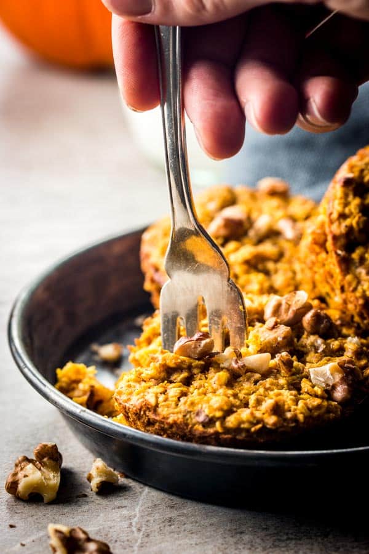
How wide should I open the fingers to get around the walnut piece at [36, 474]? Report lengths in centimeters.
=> 1.7 cm
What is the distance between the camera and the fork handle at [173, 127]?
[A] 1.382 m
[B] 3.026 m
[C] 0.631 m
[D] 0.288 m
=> [D] 0.288 m
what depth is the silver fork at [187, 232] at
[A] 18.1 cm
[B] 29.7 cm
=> [B] 29.7 cm
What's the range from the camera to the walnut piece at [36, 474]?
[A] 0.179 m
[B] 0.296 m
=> [B] 0.296 m
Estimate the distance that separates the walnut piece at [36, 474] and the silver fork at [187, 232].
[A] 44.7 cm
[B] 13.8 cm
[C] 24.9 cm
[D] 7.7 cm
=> [D] 7.7 cm
